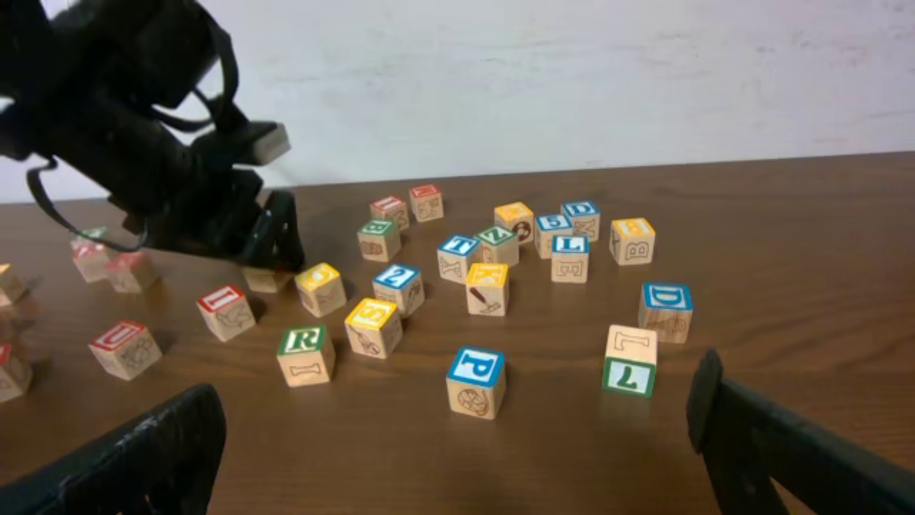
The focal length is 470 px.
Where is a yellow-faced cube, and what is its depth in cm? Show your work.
Pixel: (373, 321)
Endpoints: (345, 322), (402, 333)
Apparent size = sqrt((402 - 345)^2 + (333 - 322)^2) = 58 px
Real size ≈ 4.4 cm
Distance from the camera = focal length * real size / apparent size = 470 * 4.4 / 58 = 35.7 cm
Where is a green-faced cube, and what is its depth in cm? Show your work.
Pixel: (306, 356)
Endpoints: (302, 328), (309, 383)
Apparent size = sqrt((309 - 302)^2 + (383 - 328)^2) = 55 px
Real size ≈ 3.9 cm
Distance from the camera = focal length * real size / apparent size = 470 * 3.9 / 55 = 33.3 cm
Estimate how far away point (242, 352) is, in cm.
36.4
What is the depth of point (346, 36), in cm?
54.0
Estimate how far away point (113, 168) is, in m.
0.278
